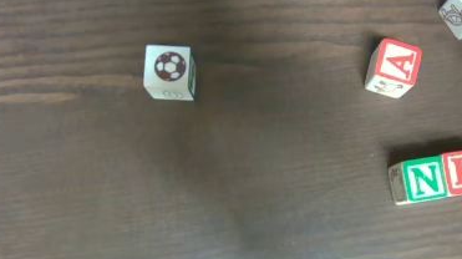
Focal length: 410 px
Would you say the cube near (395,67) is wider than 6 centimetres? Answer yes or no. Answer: No
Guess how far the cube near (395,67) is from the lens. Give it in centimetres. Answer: 28.7 centimetres
